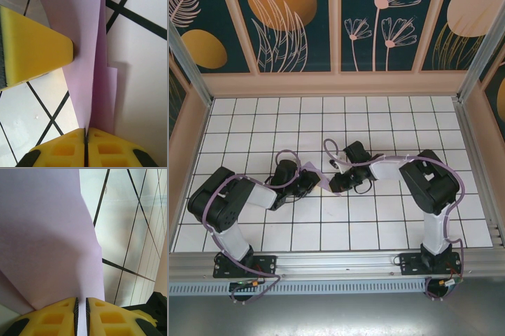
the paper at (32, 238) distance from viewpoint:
6.5 centimetres
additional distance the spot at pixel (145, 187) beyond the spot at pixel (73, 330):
15.4 centimetres
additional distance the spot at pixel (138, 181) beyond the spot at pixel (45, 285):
10.6 centimetres
